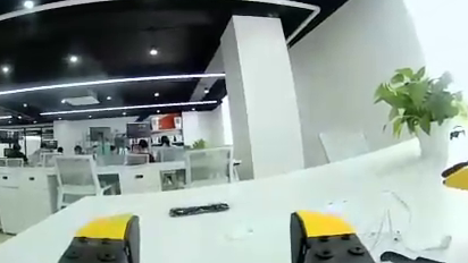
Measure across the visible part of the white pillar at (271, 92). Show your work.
Physical span ≈ 86.8 cm
Opposite edges: (230, 98), (295, 90)
Span in the image = √((295 - 230)² + (98 - 90)²) = 65 px
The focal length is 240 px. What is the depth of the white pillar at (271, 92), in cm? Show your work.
Depth = focal length · physical span / span in the image = 240 · 86.8 / 65 = 320.5 cm
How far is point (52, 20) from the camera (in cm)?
276.0
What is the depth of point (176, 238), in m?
0.353
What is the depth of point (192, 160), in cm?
203.5
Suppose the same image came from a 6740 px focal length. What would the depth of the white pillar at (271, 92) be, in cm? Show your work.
Depth = focal length · physical span / span in the image = 6740 · 86.8 / 65 = 9000.5 cm
